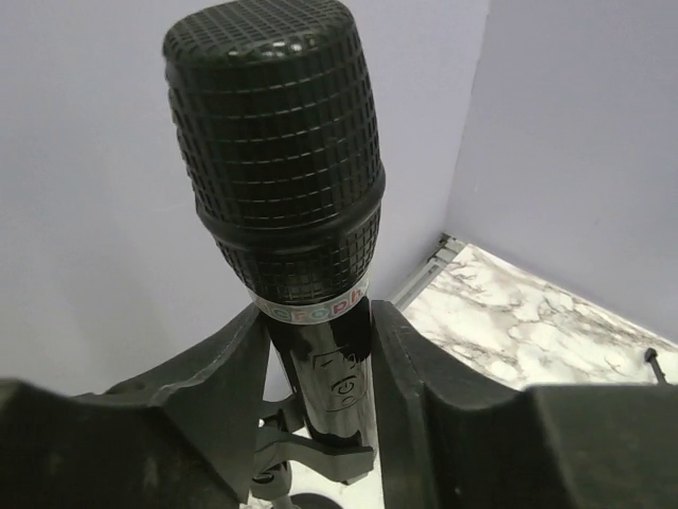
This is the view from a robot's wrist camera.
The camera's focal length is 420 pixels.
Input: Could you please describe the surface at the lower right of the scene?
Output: It is a white surface with a grey and brownish marble pattern, set against plain pale walls.
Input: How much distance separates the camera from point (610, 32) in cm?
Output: 43.5
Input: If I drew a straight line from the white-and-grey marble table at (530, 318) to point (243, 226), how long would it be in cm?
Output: 59.7
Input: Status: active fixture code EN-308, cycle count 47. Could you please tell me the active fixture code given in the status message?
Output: EN-308
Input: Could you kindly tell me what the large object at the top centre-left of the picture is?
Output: It is a black microphone with a mesh-like, grid-patterned head.
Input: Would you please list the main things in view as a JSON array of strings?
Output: ["black microphone", "dark gripper fingers", "marble-patterned surface", "pale walls", "metal rail", "small black object at the right edge"]
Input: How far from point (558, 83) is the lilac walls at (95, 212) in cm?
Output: 51.3
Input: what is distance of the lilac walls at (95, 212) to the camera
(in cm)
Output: 24.1
